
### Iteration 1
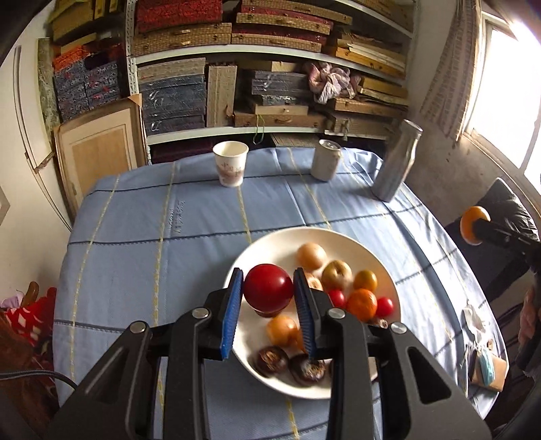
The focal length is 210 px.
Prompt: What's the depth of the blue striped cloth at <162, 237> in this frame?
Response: Approx. 338 mm

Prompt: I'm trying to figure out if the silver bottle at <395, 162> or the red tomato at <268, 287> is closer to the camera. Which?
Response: The red tomato

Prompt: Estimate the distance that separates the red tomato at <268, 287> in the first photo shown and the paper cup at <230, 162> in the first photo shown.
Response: Approx. 333 mm


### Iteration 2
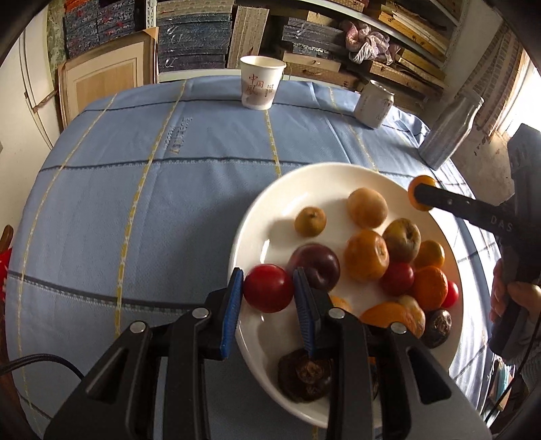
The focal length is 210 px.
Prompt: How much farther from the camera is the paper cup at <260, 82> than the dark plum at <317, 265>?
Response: Approx. 131 mm

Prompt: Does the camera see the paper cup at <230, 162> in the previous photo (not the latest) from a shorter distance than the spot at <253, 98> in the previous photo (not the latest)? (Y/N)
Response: Y

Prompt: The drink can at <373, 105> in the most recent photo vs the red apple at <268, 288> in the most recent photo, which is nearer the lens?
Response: The red apple

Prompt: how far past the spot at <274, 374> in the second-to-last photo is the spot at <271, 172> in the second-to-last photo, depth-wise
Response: Approx. 318 mm

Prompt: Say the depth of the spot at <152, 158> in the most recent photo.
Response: Approx. 219 mm

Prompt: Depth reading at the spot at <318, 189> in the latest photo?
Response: Approx. 204 mm

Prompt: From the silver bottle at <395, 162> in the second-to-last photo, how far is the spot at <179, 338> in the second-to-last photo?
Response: Approx. 508 mm

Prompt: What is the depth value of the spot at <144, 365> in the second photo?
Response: Approx. 50 mm

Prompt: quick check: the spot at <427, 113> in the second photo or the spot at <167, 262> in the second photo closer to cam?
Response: The spot at <167, 262> in the second photo

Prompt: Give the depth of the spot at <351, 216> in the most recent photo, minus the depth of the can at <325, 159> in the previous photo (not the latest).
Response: -253 mm

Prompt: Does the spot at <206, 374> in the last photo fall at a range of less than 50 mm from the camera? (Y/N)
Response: N

